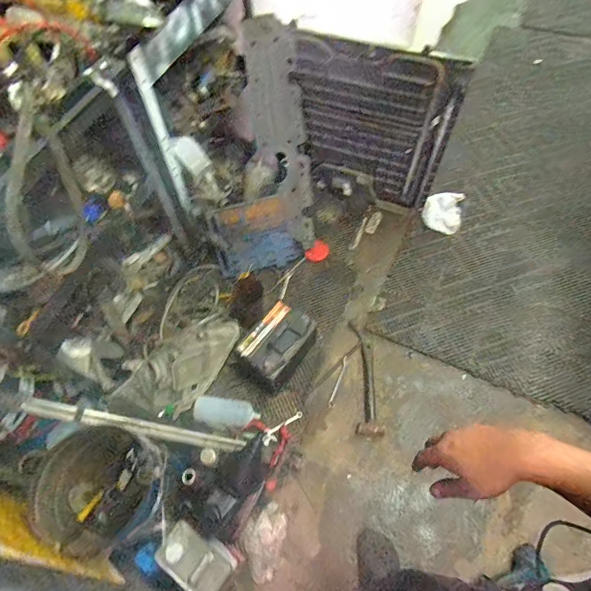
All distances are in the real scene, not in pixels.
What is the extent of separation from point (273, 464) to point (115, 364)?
638mm

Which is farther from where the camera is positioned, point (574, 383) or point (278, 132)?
point (278, 132)

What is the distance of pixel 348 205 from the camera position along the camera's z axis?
1884mm

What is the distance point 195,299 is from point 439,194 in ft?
3.941

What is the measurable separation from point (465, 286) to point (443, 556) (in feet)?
3.241

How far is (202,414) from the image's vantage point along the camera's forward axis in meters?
1.315

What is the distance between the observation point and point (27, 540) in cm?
86.2

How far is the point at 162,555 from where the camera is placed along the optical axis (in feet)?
3.125

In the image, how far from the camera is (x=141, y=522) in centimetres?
111.0

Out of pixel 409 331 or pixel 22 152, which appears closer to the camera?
pixel 22 152

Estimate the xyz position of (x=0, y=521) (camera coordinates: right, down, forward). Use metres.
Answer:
(-0.687, 0.527, 0.879)

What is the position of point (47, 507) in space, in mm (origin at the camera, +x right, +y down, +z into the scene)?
(-658, 562, 1003)

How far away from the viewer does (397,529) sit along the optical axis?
1.209m

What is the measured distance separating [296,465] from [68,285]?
37.15 inches

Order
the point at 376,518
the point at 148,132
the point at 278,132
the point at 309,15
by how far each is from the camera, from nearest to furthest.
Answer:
the point at 148,132
the point at 376,518
the point at 309,15
the point at 278,132

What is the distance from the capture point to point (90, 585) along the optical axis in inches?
32.58

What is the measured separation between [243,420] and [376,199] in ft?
3.748

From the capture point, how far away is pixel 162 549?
0.959m

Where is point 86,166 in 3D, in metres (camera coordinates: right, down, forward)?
(-0.590, -0.363, 1.091)

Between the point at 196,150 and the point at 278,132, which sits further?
the point at 278,132

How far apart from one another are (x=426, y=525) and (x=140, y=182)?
4.561ft

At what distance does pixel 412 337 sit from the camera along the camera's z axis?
1.507m

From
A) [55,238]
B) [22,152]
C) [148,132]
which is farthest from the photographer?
[148,132]
